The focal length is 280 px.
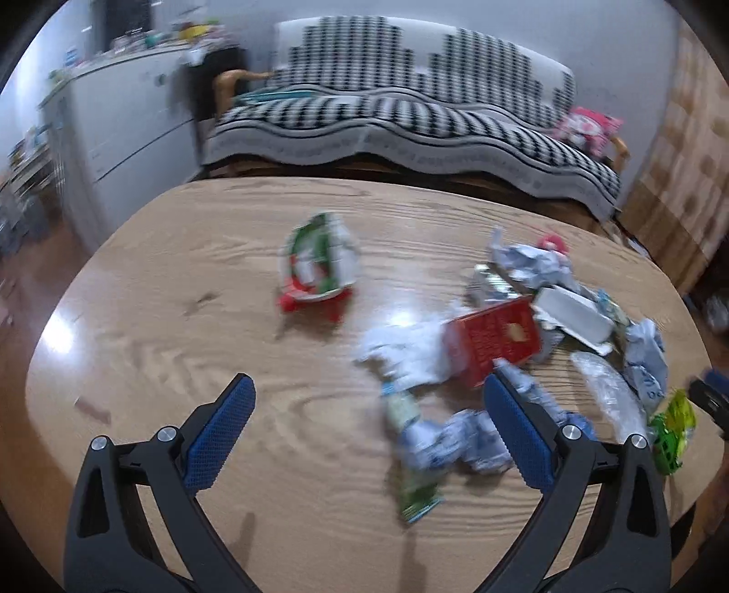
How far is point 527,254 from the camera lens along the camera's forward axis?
0.268m

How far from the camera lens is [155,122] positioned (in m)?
0.830

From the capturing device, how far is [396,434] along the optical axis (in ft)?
0.608

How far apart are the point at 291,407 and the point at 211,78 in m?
1.605

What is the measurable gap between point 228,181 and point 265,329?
35.0 cm

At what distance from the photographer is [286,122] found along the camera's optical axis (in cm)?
76.9

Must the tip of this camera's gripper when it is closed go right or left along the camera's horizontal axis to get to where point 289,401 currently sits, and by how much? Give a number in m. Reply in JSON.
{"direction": "left", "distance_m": 0.058}

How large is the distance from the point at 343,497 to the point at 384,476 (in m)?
0.032

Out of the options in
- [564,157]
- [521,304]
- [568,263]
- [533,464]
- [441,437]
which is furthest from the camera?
[564,157]

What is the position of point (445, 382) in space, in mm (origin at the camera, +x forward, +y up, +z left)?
(216, -70, -65)

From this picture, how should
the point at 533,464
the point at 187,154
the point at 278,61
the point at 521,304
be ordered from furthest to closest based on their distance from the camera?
the point at 187,154 → the point at 278,61 → the point at 521,304 → the point at 533,464

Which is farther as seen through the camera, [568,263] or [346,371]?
[568,263]

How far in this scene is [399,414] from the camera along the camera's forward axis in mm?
175

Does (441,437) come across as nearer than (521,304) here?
Yes

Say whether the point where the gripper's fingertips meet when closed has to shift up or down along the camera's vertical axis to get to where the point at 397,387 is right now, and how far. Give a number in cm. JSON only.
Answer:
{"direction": "down", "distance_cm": 3.0}

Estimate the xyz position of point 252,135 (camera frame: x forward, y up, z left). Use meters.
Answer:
(0.790, 0.547, 0.387)

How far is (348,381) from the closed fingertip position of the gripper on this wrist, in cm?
8.9

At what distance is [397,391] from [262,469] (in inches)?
4.48

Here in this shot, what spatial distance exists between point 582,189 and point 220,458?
3.982 feet

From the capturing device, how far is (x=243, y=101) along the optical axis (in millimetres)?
816

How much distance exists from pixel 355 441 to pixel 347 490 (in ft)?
0.122

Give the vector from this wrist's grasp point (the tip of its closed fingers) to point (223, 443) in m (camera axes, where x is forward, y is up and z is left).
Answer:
(-0.054, -0.015, 0.048)

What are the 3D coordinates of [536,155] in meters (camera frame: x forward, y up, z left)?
(0.748, 0.486, -0.591)

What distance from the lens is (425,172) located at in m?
0.846

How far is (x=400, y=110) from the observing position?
30.99 inches

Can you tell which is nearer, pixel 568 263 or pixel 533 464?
pixel 533 464

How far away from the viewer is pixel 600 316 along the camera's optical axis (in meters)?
0.223
